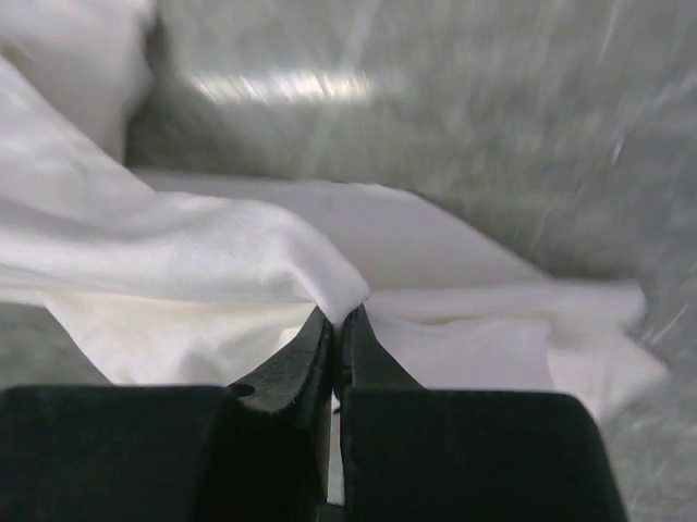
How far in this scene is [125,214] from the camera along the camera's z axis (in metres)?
0.19

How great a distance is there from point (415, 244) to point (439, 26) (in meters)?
0.12

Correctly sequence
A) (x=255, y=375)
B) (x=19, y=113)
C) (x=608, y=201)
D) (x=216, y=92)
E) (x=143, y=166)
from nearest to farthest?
(x=255, y=375) < (x=19, y=113) < (x=608, y=201) < (x=216, y=92) < (x=143, y=166)

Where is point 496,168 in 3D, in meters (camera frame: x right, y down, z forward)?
(0.076, -0.050, 0.235)

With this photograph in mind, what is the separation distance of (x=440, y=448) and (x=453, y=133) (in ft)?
0.74

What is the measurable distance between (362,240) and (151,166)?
148 millimetres

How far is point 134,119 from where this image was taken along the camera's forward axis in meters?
0.27

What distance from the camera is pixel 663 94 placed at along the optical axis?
20.8 centimetres

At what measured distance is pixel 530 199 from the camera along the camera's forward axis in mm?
236

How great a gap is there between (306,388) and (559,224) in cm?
20.5

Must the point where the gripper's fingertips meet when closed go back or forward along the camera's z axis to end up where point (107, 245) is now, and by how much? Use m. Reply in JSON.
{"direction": "forward", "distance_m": 0.027}

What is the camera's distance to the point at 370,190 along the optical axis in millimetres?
253

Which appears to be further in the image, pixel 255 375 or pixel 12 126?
pixel 12 126

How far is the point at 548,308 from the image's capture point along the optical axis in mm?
237

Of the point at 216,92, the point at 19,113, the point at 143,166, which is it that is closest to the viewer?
the point at 19,113

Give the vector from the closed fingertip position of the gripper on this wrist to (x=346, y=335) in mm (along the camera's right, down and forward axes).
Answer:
(3, 1, -39)

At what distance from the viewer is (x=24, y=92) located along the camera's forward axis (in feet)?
0.65

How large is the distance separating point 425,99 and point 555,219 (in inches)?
3.85

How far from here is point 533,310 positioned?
0.24 metres

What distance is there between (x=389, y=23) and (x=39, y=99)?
17.5cm

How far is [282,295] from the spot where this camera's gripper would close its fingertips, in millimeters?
28

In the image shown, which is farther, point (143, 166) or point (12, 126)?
point (143, 166)

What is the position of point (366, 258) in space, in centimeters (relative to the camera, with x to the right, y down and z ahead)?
(0.6, -0.1, 26.2)

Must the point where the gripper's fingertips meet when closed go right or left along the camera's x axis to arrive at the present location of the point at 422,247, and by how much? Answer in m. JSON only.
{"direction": "right", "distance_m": 0.044}

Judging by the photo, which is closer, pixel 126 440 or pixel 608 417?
pixel 126 440

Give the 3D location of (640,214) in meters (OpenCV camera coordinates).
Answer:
(0.152, -0.024, 0.227)

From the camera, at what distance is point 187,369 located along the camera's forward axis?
8.16 inches
